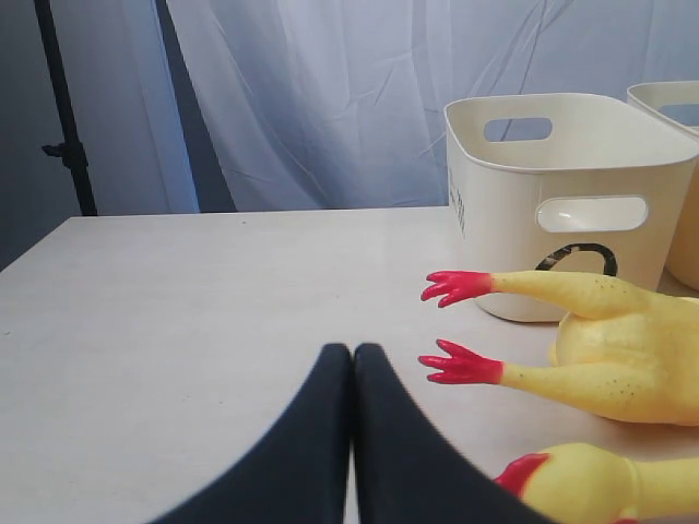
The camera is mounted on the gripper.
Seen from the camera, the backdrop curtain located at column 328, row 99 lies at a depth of 84 cm.
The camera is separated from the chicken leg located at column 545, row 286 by 33 cm.
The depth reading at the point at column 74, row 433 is 39 cm.
